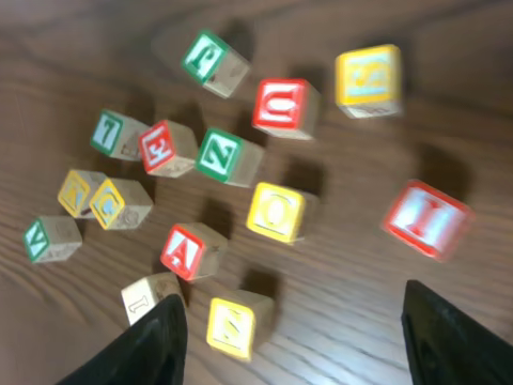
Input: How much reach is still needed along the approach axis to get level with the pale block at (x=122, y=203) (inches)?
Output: 6.1 in
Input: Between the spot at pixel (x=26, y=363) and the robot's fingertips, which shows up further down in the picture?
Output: the spot at pixel (x=26, y=363)
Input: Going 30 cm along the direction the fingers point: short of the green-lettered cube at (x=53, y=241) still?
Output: no
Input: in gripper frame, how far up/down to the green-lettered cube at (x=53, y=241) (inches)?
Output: down: 3.5 in
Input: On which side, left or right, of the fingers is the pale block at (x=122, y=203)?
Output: left
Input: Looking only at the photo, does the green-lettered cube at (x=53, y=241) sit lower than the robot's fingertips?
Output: no
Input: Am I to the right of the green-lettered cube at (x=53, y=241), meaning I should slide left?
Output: yes
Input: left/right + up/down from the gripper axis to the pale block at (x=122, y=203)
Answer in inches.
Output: left: 4.7 in / down: 1.7 in
